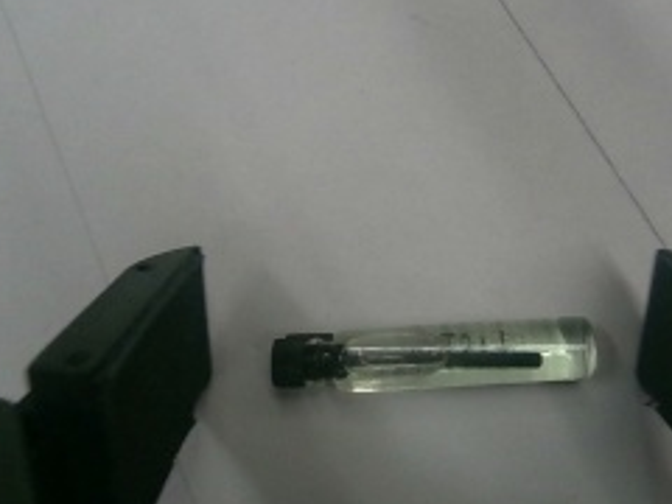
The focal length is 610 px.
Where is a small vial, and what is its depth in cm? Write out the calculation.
Location: (519, 351)
Endpoints: (272, 366), (596, 347)
Apparent size = sqrt((596 - 272)**2 + (366 - 347)**2) = 325 px
Real size ~ 5.3 cm
Depth = focal length * real size / apparent size = 610 * 5.3 / 325 = 9.9 cm
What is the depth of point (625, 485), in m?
0.10
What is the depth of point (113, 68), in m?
0.12
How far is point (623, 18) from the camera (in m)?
0.12
